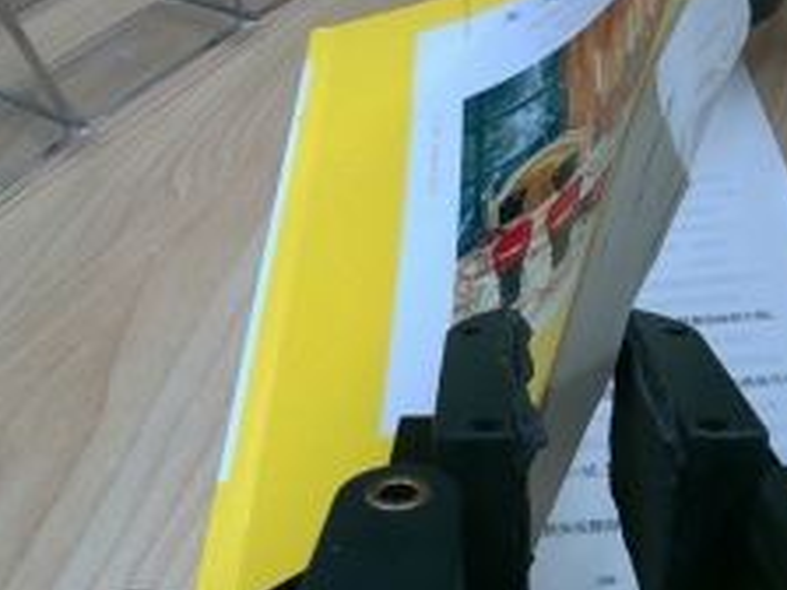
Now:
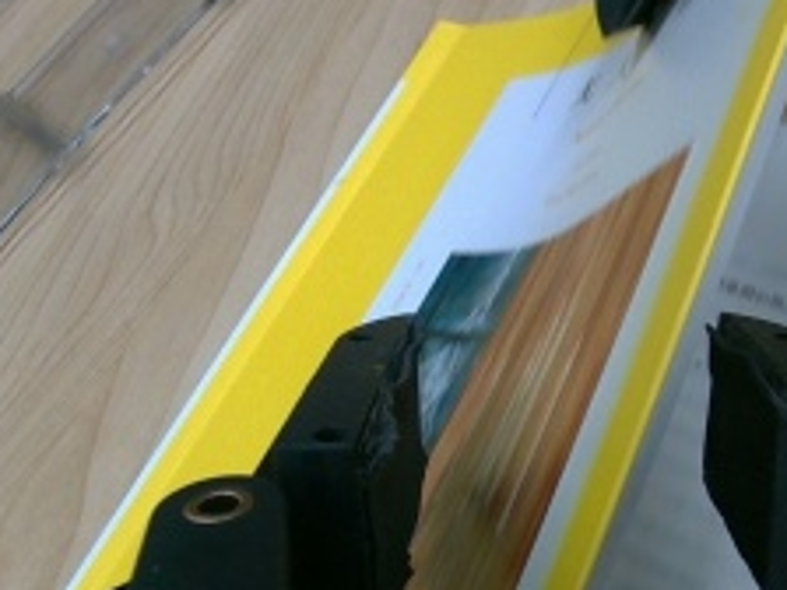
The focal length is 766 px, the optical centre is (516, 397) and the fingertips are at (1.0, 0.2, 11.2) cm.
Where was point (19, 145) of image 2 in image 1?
[20, 127]
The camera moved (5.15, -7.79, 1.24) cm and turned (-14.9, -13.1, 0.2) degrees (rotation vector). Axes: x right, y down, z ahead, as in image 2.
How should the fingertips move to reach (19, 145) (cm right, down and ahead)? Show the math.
In image 1: (20, 127)
Lens distortion: small
Corrected for the turn = (20, 127) rotated by (14.9, 13.1, -0.2) degrees = (194, -74)
Parallax in y = -74 − 145 = -219 px
Pixels from centre = -74 − 397 = -471 px
Depth = (focal length × move down − pixels from centre × move ahead) / parallax = (766 × (-7.79) − (-471) × 1.24) / (-219) = (-5967.14 − (-584.04)) / (-219) = -5383.1 / (-219) = 24.6 cm
Right of the camera ≈ -16.2 cm
Down from the camera ≈ -8.2 cm
Offset = (right, down, depth) − fingertips = (-16.2, -8.2, 24.6) − (1.0, 0.2, 11.2) = (-17.2, -8.4, 13.4) cm
Would closing now pinch that exact spot? no
